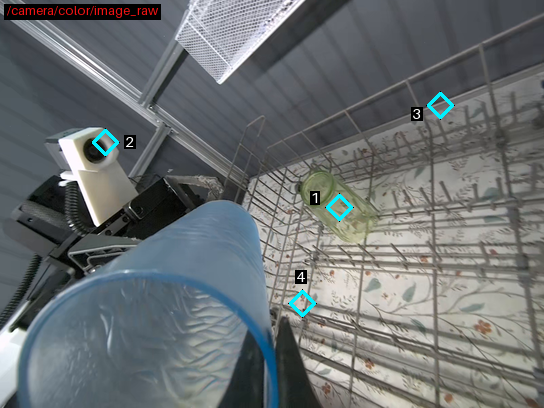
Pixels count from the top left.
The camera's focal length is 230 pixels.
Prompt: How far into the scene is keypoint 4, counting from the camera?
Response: approximately 50.9 cm

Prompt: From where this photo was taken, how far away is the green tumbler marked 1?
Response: approximately 35.9 cm

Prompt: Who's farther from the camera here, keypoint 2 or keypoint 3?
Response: keypoint 3

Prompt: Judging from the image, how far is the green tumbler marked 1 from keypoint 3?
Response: approximately 35.5 cm

